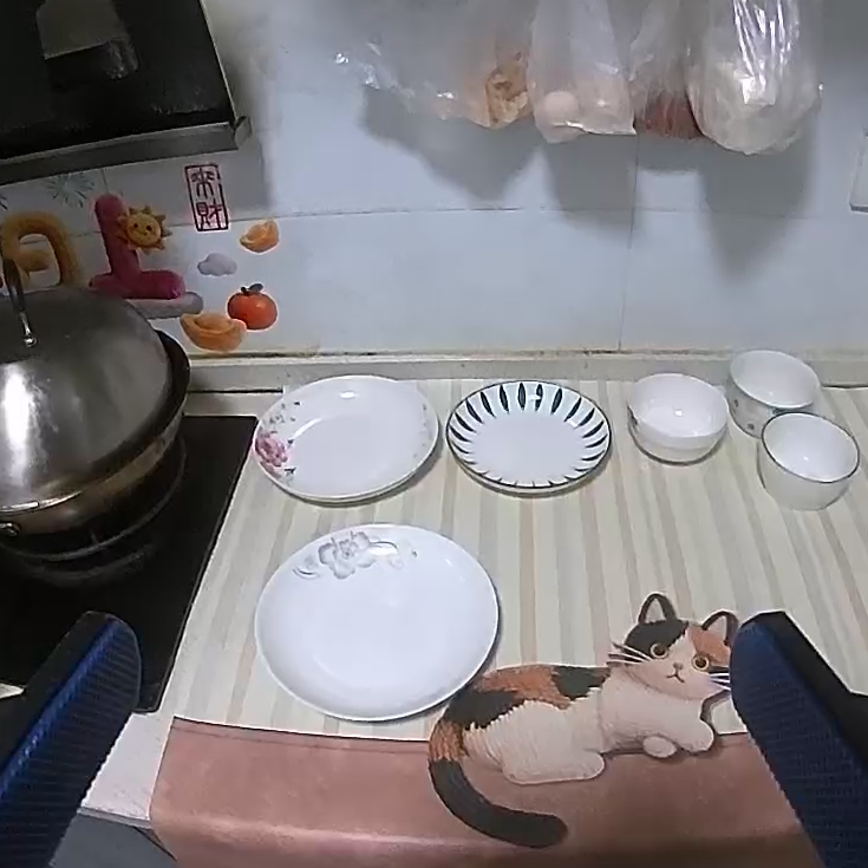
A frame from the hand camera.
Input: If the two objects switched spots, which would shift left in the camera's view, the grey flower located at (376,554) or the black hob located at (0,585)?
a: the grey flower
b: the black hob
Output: a
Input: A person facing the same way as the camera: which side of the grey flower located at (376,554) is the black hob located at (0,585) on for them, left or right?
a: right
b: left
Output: b
